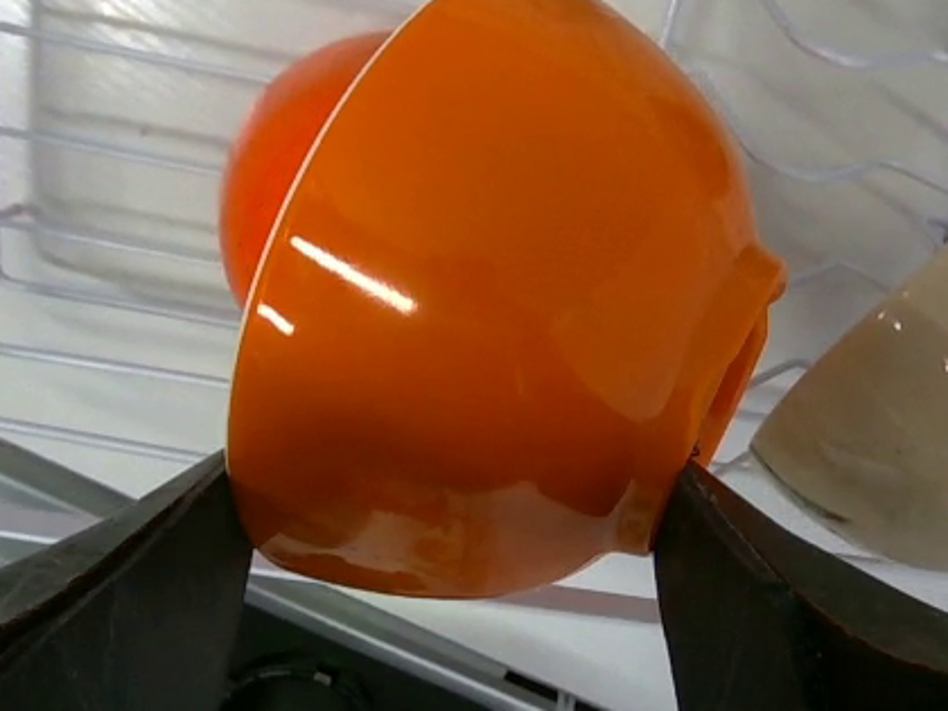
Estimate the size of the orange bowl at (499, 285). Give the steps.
Actual size ≈ 9.4 cm
Opposite edges: (369, 589), (629, 26)
Apparent size = √((629 − 369)² + (589 − 26)²) = 620 px
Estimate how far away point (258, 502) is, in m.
0.126
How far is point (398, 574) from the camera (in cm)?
13.3
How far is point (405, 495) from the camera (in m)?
0.121
